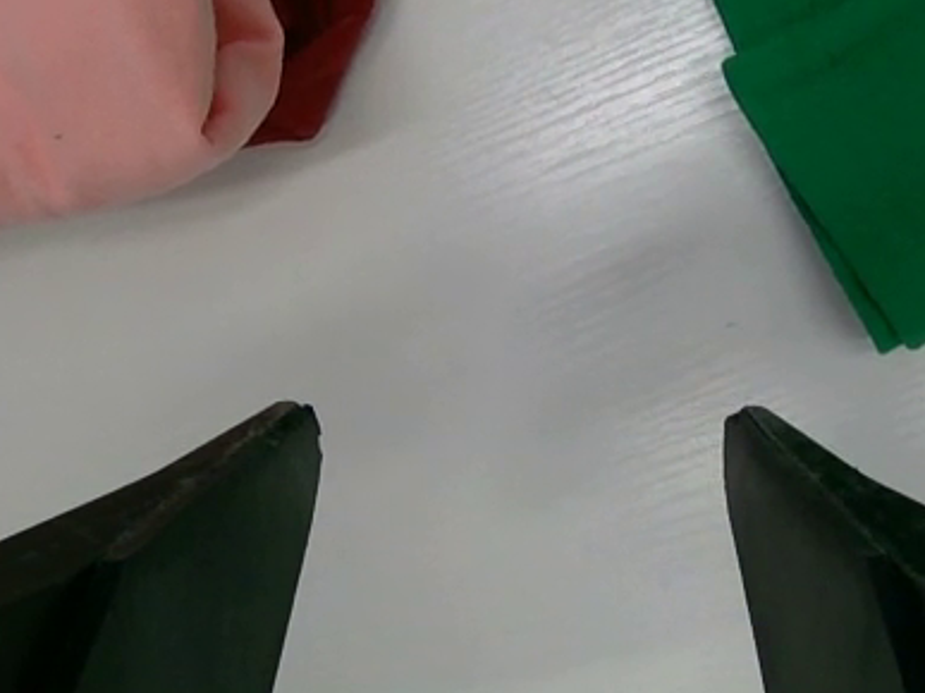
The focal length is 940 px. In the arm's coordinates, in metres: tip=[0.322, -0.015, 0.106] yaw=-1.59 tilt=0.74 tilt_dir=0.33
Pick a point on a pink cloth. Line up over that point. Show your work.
Pink cloth: pixel (29, 27)
Where the gripper would land: (637, 306)
Offset right in the image ≈ -0.117 m
Offset up in the image ≈ 0.068 m
Image right, in the arm's axes = (cos(yaw), sin(yaw)) = (cos(-1.59), sin(-1.59)) = (-0.019, -1.000)
Image up, in the arm's axes = (-sin(yaw), cos(yaw)) = (1.000, -0.019)
Move = offset right × image right + offset up × image up = -0.117 × (-0.019, -1.000) + 0.068 × (1.000, -0.019) = (0.070, 0.116) m
New position = tip + move = (0.322, -0.015) + (0.070, 0.116) = (0.392, 0.101) m
Distance to move = √(0.070² + 0.116²) = 0.135 m
Lined up to begin with (within 0.02 m)? 0.135 ≥ 0.02, so no
